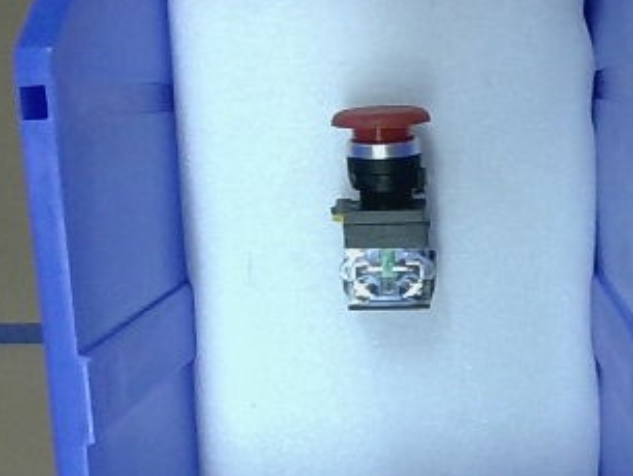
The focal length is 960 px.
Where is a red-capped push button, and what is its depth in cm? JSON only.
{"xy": [375, 125], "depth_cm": 35.9}
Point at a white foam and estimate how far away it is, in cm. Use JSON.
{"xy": [360, 429], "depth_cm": 41.1}
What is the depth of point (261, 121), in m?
0.396
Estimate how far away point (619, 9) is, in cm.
32.1
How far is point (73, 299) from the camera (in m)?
0.303
